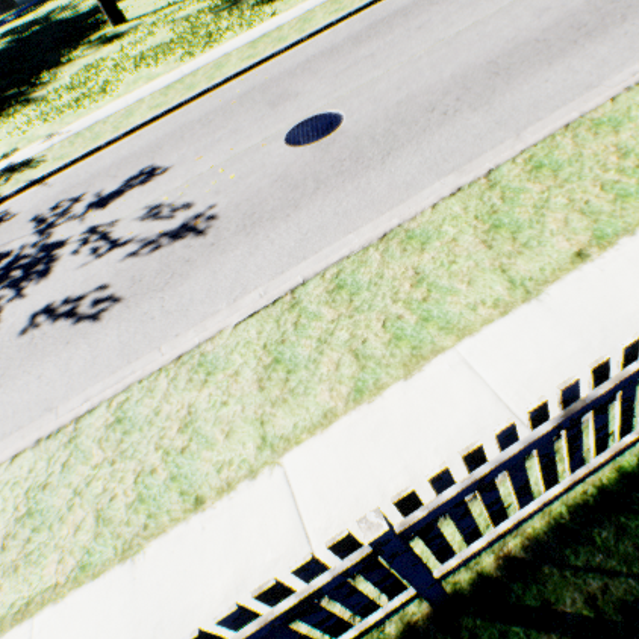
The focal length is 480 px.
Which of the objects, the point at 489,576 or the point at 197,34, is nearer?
the point at 489,576

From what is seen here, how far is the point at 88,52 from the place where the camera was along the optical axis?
23.7m

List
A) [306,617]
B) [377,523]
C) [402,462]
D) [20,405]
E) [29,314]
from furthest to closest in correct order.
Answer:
[29,314] → [20,405] → [402,462] → [306,617] → [377,523]

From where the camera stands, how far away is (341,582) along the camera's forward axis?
8.00 feet

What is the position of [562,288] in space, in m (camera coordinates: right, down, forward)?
(2.18, -0.28, 4.07)

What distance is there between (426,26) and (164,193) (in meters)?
6.41

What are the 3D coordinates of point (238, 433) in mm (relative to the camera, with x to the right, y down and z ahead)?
(-701, 1031, 4556)

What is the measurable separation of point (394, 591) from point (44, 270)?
8231 mm

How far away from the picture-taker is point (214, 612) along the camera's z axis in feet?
11.8

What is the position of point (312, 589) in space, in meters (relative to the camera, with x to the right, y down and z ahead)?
(-0.02, 1.29, 2.37)

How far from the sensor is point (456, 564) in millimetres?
2898

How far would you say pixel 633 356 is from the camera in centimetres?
234

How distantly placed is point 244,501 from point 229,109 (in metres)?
9.33

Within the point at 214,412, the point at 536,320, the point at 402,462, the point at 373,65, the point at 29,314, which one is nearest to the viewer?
the point at 402,462

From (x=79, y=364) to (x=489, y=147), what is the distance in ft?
19.6

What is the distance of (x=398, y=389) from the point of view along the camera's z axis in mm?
4123

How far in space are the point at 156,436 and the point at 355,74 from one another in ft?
26.0

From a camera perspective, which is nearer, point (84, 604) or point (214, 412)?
point (84, 604)

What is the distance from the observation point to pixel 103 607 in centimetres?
400

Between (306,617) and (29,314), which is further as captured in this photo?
(29,314)

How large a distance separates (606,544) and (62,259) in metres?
8.94

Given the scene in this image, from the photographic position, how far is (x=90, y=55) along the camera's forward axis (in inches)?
902

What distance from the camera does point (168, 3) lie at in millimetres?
24923
